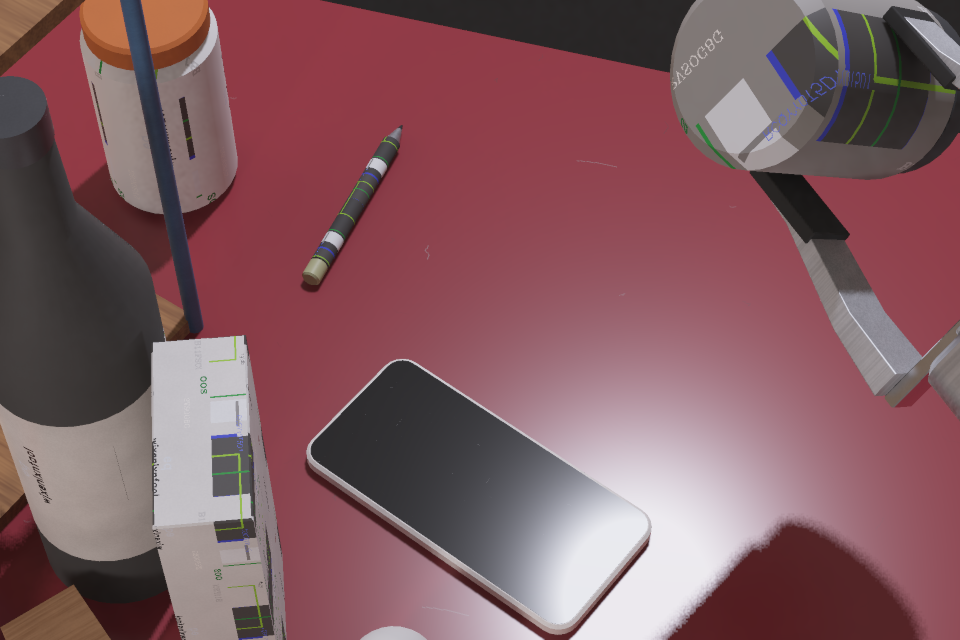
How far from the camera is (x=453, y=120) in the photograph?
3.705ft

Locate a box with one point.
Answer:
[214, 493]

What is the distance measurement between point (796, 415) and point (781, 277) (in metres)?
0.086

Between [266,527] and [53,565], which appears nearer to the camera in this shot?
[266,527]

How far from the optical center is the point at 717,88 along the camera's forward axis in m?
0.777

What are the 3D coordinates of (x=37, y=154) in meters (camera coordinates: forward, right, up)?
(0.737, -0.159, 0.060)

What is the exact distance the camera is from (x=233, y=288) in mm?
1061

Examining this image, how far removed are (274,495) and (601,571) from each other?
163 mm

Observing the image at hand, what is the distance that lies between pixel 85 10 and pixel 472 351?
0.256 meters

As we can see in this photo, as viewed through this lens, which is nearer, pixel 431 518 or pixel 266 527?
pixel 266 527

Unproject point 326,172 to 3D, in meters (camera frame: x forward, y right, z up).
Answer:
(1.108, -0.083, 0.080)

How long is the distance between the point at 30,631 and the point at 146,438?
4.43 inches

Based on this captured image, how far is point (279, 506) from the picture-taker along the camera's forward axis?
38.73 inches

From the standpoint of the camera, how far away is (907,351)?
2.604ft

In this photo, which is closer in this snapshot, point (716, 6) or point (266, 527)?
point (716, 6)

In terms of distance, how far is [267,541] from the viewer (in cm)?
85.3

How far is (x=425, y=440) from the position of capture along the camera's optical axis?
0.996 m

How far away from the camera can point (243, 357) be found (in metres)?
0.816

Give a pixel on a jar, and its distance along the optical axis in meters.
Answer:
[181, 97], 1.016 meters
